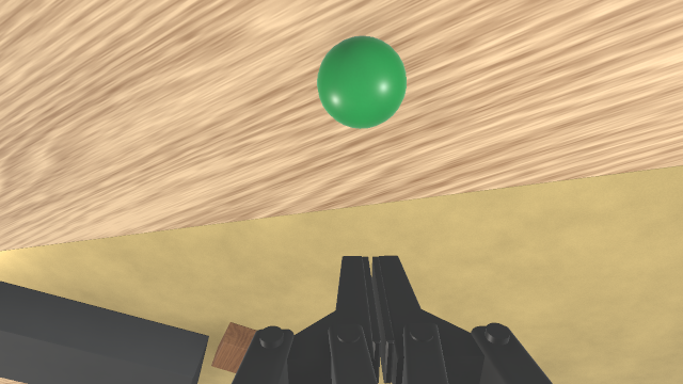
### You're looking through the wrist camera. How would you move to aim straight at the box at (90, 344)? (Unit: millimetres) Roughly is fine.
229 mm left, 206 mm down

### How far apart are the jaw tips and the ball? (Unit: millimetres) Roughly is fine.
approximately 93 mm

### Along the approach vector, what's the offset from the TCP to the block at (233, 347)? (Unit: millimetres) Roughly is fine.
approximately 190 mm

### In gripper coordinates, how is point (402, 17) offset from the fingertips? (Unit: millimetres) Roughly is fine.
24 mm right, 64 mm up, 117 mm forward

